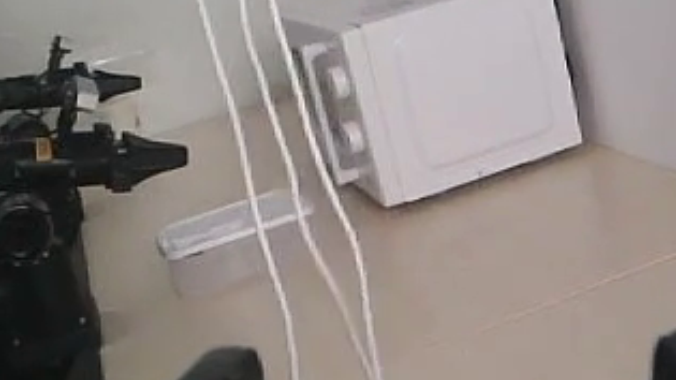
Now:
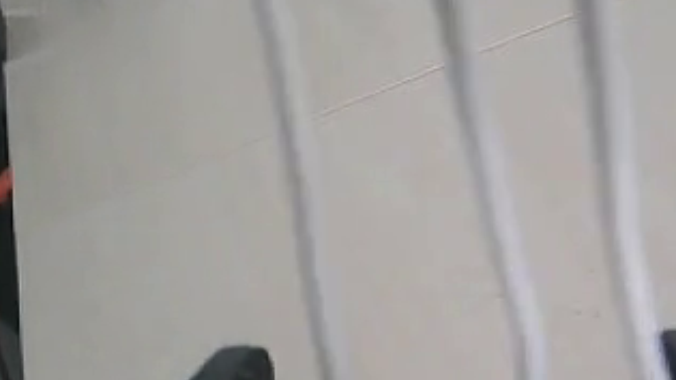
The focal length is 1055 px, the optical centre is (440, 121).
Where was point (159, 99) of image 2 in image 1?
hidden
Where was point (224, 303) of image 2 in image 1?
out of view
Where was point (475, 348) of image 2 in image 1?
out of view
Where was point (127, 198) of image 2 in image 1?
out of view
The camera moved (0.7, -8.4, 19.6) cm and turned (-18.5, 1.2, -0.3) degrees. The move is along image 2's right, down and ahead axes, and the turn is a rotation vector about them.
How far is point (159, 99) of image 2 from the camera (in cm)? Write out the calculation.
In image 1: hidden, so can't triangulate
Depth ≈ 88.0 cm
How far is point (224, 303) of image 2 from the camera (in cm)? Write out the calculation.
In image 1: out of view, so can't triangulate
Depth ≈ 64.6 cm
